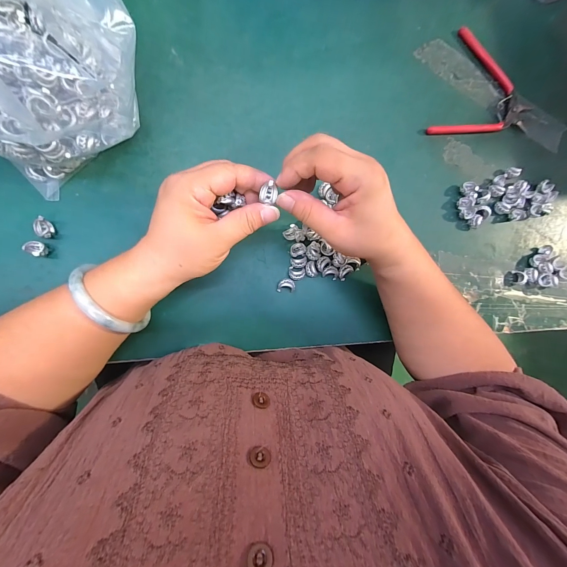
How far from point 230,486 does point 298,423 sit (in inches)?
2.19

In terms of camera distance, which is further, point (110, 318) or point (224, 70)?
point (224, 70)

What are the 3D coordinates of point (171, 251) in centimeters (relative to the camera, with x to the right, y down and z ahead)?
(-8.1, -2.2, 19.2)

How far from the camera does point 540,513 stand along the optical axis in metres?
0.146

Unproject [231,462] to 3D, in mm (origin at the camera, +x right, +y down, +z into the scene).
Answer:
(-31, 107, 158)

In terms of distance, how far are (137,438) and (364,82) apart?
0.405 meters

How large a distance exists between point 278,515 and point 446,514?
9.2cm

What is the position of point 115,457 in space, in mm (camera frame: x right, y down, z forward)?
(-96, 100, 152)

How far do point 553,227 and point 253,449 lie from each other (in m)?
0.452

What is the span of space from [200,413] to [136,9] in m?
0.393

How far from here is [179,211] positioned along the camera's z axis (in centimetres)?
18.5

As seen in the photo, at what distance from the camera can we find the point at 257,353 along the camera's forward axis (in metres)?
0.288

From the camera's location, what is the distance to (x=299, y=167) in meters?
0.192

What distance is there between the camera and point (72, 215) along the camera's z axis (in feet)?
0.863

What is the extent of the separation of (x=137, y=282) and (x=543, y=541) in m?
0.285

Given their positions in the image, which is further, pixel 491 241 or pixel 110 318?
pixel 491 241

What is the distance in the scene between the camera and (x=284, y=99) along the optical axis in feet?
0.985

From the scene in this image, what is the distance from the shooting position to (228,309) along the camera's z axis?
0.286 metres

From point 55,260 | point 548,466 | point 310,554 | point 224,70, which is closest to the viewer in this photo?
point 310,554

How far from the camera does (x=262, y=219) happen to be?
20.9 centimetres

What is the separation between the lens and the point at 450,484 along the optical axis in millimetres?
159

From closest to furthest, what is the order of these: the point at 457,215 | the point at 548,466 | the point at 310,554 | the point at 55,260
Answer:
the point at 310,554, the point at 548,466, the point at 55,260, the point at 457,215

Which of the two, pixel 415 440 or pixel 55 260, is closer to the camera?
pixel 415 440
